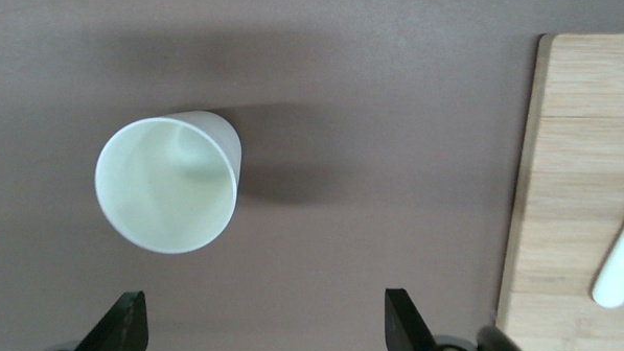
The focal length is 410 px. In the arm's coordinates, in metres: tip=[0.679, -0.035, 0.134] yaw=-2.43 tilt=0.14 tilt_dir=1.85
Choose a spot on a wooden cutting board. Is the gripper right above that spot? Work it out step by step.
Wooden cutting board: pixel (569, 196)
Where the gripper would land: (286, 186)
Offset right in the image ≈ 0.194 m
Offset up in the image ≈ -0.003 m
Image right, in the arm's axes = (cos(yaw), sin(yaw)) = (cos(-2.43), sin(-2.43)) = (-0.757, -0.653)
Image up, in the arm's axes = (-sin(yaw), cos(yaw)) = (0.653, -0.757)
Move = offset right · image right + offset up · image up = 0.194 · (-0.757, -0.653) + (-0.003) · (0.653, -0.757) = (-0.149, -0.124) m
Target = tip + move = (0.679, -0.035) + (-0.149, -0.124) = (0.530, -0.159) m
Length of the move = √((-0.149)² + (-0.124)²) = 0.194 m
Lined up (within 0.02 m)? 0.194 ≥ 0.02, so no
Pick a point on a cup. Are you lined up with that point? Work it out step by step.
Cup: pixel (183, 181)
Where the gripper would land: (286, 186)
Offset right in the image ≈ -0.070 m
Offset up in the image ≈ 0.009 m
Image right, in the arm's axes = (cos(yaw), sin(yaw)) = (cos(-2.43), sin(-2.43)) = (-0.757, -0.653)
Image up, in the arm's axes = (-sin(yaw), cos(yaw)) = (0.653, -0.757)
Move = offset right · image right + offset up · image up = -0.070 · (-0.757, -0.653) + 0.009 · (0.653, -0.757) = (0.059, 0.039) m
Target = tip + move = (0.679, -0.035) + (0.059, 0.039) = (0.738, 0.004) m
Length of the move = √(0.059² + 0.039²) = 0.071 m
Lined up (within 0.02 m)? 0.071 ≥ 0.02, so no
